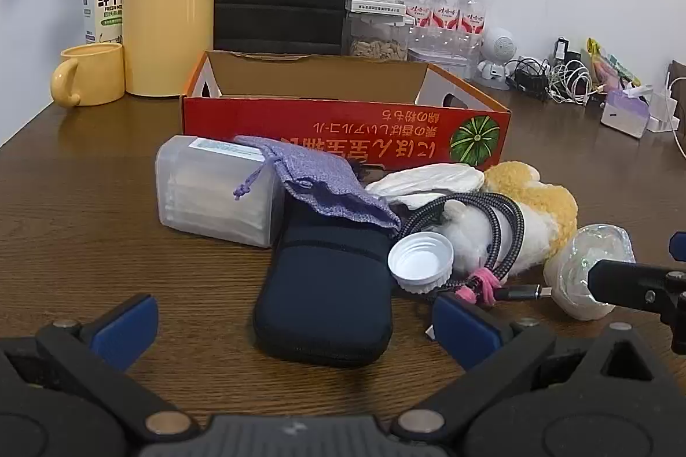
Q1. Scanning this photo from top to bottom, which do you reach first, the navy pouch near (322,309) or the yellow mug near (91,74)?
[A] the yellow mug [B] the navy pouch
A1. [A] the yellow mug

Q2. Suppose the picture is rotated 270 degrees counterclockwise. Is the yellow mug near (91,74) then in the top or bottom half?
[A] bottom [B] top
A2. [B] top

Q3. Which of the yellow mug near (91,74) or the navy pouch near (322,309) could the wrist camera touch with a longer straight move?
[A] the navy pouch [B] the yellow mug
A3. [B] the yellow mug

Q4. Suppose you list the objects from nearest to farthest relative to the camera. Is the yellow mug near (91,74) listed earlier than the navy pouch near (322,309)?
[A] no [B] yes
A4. [A] no

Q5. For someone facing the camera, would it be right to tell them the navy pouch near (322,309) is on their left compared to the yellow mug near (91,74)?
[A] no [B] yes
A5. [B] yes

